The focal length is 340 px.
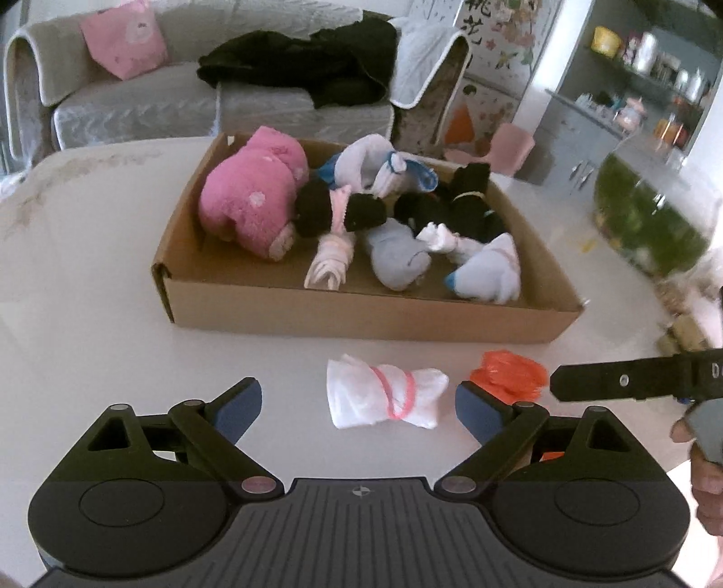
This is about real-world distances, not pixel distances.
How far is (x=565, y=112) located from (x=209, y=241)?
1.514 metres

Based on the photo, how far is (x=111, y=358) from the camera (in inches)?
6.94

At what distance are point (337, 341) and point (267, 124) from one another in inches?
37.59

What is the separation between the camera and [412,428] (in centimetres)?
20.2

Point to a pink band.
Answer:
(410,396)

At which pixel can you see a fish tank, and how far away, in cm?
(646, 213), 46.4 cm

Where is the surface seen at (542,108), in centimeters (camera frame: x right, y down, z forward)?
(82.8, -92.3, 118.4)

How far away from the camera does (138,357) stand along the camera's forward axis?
0.603ft

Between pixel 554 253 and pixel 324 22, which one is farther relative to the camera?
pixel 324 22

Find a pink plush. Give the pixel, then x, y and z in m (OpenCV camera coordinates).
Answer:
(252, 195), at (-0.074, -0.079, 0.214)

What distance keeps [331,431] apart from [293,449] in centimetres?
2.6

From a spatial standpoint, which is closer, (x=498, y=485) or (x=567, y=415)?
(x=498, y=485)

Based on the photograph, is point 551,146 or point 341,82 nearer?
point 341,82

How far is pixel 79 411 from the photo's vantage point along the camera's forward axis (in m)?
0.147

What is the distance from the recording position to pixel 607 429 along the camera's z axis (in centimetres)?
7.4

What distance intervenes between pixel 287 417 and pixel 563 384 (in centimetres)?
19.9

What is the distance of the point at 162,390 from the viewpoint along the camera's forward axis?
0.575 feet

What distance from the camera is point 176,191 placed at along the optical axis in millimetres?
306

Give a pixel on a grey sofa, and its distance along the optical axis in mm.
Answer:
(135, 104), 733 mm

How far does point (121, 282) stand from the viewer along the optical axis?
21.6 cm

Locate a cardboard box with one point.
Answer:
(361, 312)

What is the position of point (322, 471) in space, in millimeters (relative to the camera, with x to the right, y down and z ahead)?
(-21, 87, 172)
